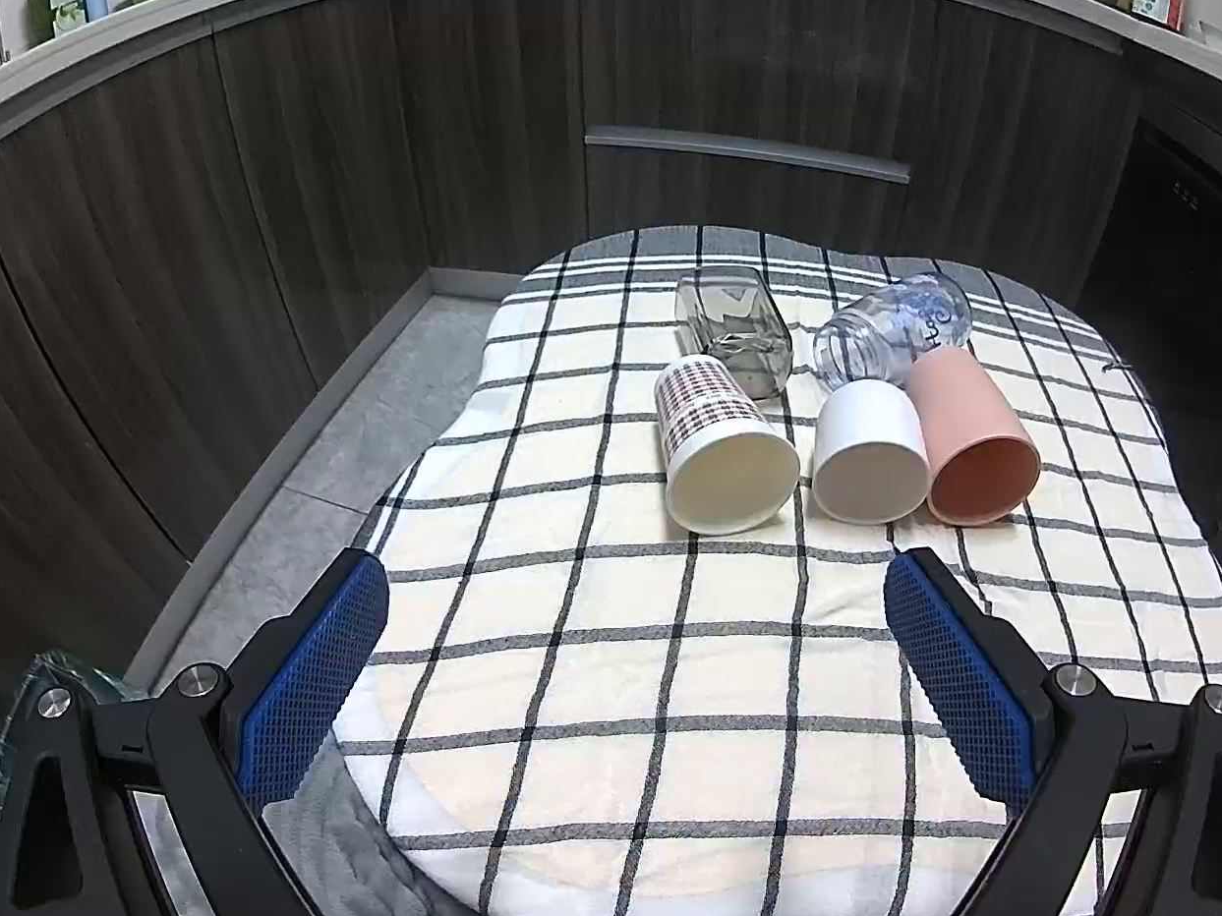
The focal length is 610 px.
(1) If the two vertical halves of the frame changed places, would the white cup at [869, 453] be found to the left of the centre line?
Solution: yes
(2) Would nudging the camera leftward bring the pink cup at [984, 462] closer to the middle of the view?
Solution: no
(3) Splitting the image with a vertical line between the pink cup at [984, 462] and the plaid-patterned cup at [732, 467], is the pink cup at [984, 462] in the right or left part?
Solution: right
